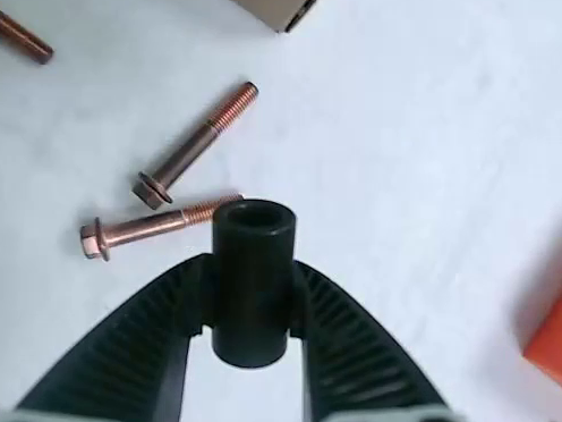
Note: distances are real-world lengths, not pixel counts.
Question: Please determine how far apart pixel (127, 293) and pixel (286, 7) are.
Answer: 14.7 cm

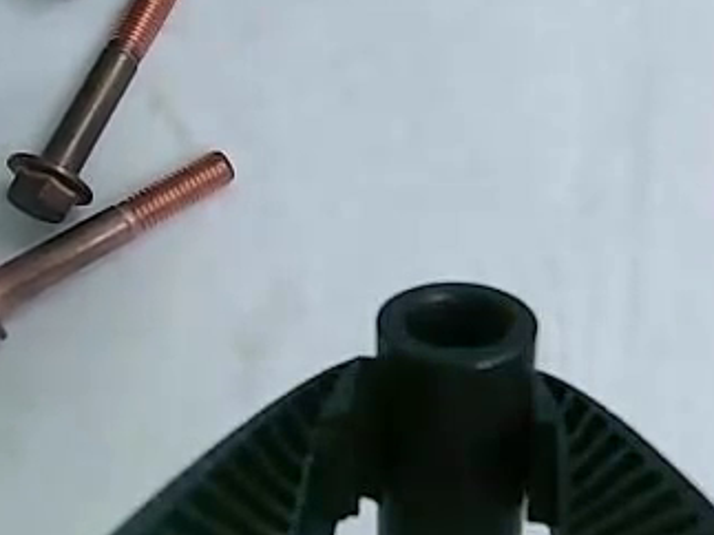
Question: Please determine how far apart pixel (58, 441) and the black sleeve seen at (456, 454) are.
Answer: 14.2 cm

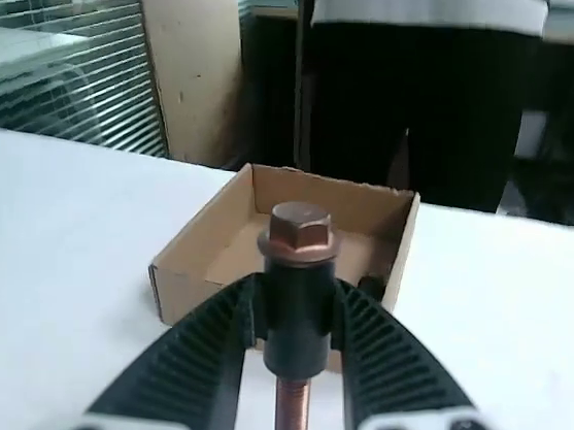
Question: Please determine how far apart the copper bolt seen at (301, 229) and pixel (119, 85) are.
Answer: 103.3 cm

